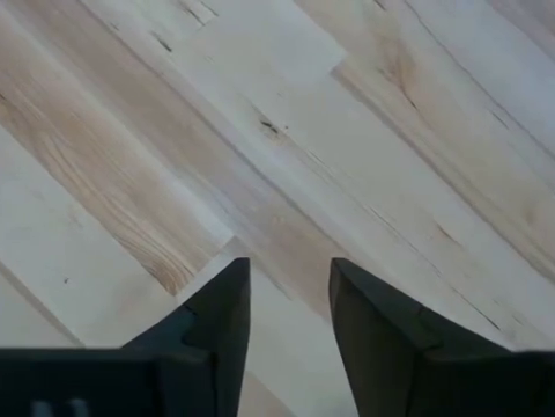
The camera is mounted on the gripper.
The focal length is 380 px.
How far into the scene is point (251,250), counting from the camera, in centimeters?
~19.7 centimeters
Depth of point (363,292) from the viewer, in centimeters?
~8.3 centimeters
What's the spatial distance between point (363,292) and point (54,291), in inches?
~6.1 inches
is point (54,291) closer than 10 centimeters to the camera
No
